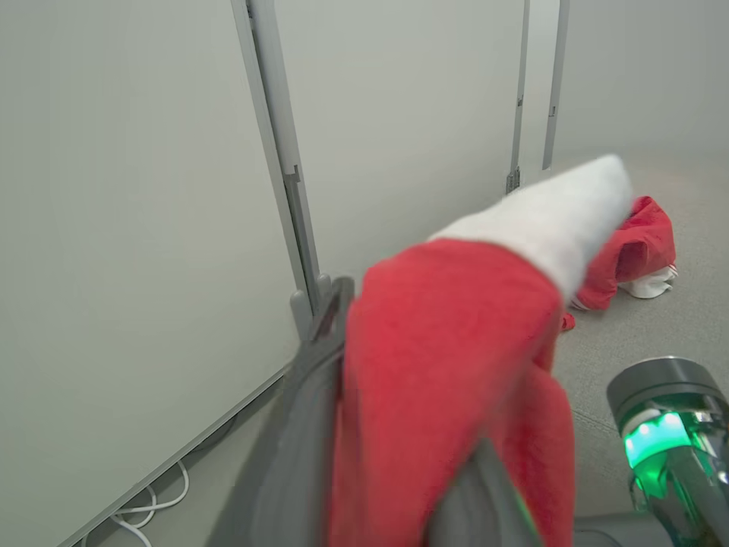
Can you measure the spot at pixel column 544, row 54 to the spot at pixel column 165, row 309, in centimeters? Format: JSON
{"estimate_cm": 137.3}
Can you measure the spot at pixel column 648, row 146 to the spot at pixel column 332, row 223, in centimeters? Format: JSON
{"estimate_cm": 107.0}
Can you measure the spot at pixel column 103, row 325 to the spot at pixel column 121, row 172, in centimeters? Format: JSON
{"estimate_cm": 22.2}
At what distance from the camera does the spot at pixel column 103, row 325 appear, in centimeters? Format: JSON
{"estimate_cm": 54.6}
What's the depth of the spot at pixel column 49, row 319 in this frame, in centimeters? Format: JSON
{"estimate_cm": 49.3}
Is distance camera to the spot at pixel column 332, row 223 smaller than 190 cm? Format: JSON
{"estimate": true}
